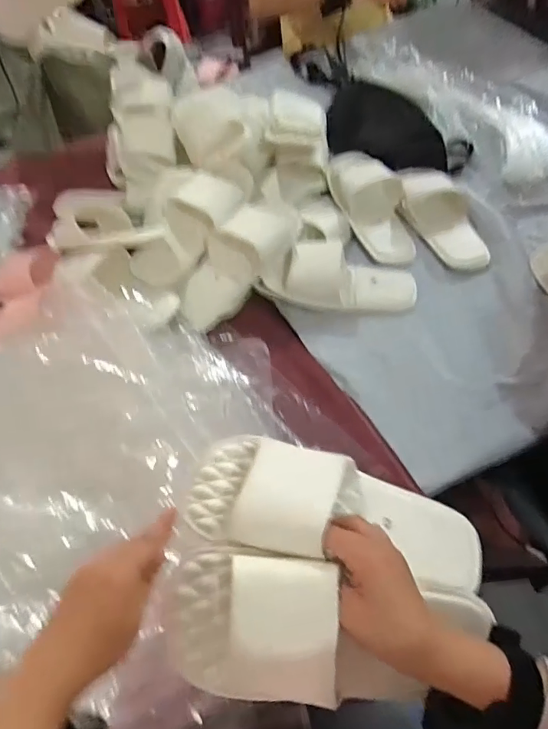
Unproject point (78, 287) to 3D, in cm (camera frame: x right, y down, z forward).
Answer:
(-25.2, -9.9, 62.1)

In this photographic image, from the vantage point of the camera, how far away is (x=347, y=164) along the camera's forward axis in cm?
80.3

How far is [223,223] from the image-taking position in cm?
71.5

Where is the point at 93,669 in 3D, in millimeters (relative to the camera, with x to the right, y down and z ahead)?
(-123, 208, 316)

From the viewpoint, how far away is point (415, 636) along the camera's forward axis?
338 mm

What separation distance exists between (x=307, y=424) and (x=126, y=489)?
0.764 ft

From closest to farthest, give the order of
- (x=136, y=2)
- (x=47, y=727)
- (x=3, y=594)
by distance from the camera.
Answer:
1. (x=47, y=727)
2. (x=3, y=594)
3. (x=136, y=2)

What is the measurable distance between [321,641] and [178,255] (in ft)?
1.788

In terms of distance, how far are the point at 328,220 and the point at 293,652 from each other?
1.940 feet

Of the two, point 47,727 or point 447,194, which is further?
point 447,194

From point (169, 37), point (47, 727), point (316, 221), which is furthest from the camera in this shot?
point (169, 37)

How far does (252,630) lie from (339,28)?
1188 mm

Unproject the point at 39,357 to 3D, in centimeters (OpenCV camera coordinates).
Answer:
(-29.0, -0.9, 59.1)

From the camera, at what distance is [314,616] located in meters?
0.356

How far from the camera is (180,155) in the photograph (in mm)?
823

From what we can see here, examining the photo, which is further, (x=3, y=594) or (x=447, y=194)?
(x=447, y=194)

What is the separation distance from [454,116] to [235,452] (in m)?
0.758

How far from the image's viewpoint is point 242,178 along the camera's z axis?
2.450 ft

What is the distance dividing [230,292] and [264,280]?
0.052 m

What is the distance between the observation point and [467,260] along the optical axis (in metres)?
0.724

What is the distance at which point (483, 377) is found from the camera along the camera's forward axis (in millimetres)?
618

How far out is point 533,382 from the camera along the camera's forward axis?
612 millimetres

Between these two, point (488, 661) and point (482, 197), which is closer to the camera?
point (488, 661)
